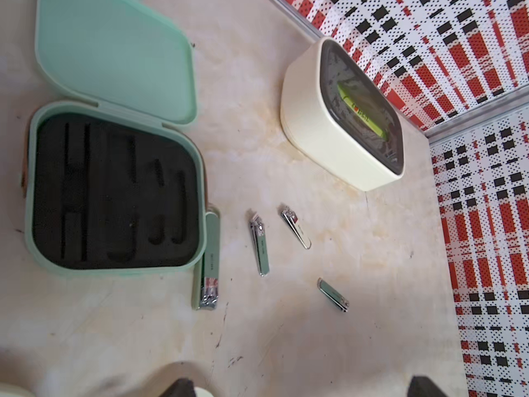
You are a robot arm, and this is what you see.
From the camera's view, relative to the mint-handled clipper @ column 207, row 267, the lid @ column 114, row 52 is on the left.
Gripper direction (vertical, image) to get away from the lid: down.
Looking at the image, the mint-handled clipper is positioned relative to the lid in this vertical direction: down.
